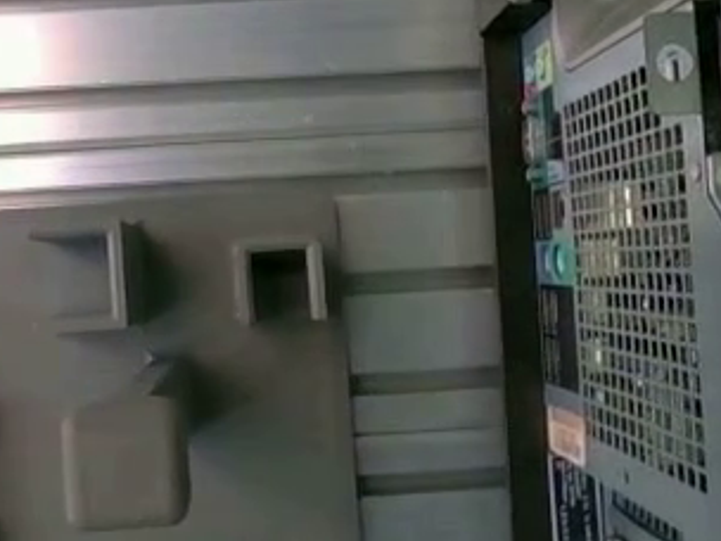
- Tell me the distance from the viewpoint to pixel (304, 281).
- The depth is 35.6 cm.
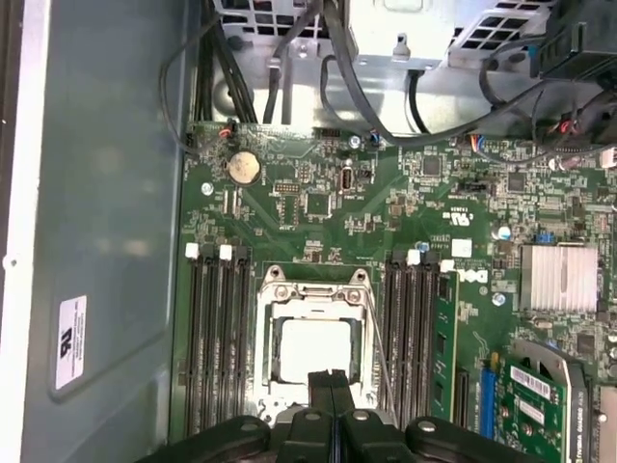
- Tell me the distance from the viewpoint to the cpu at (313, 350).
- The depth is 23.9 cm.
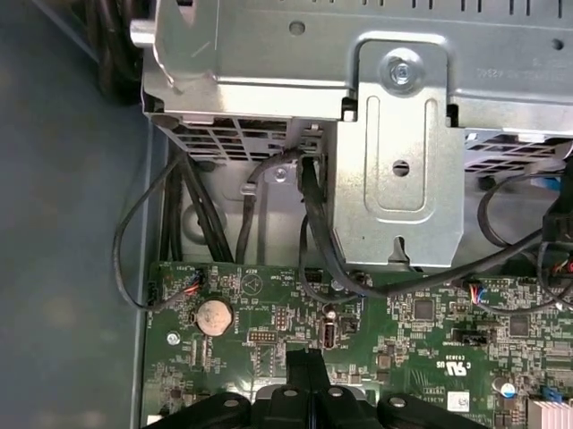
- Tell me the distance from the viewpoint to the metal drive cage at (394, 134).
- The depth is 13.1 cm.
